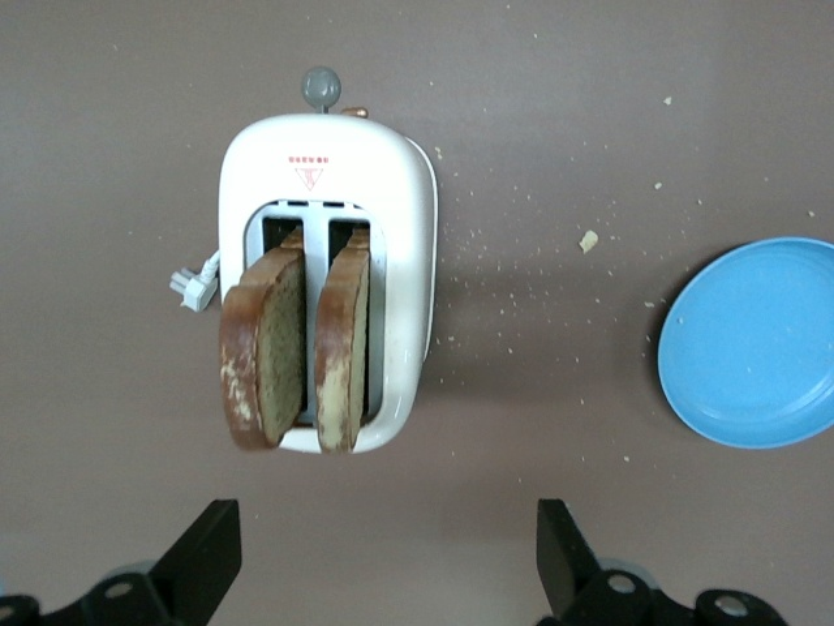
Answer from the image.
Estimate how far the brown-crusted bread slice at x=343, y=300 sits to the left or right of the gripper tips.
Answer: Probably 2.8 cm to the left.
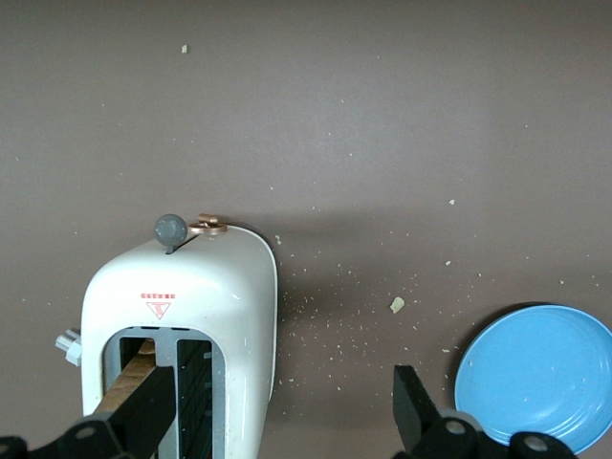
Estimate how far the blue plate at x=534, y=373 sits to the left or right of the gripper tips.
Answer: Probably 28.0 cm to the right.
